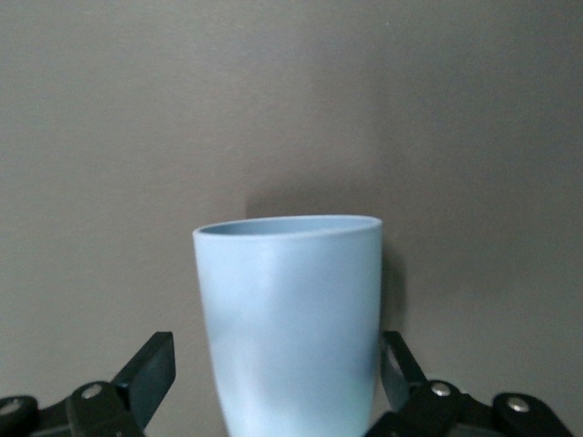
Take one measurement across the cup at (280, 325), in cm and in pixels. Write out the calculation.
Real span ≈ 7.0 cm
Endpoints: (206, 325), (378, 325)
Span in pixels = 378 - 206 = 172 px
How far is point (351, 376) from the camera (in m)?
0.132
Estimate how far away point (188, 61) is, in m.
0.199
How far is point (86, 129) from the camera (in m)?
0.203
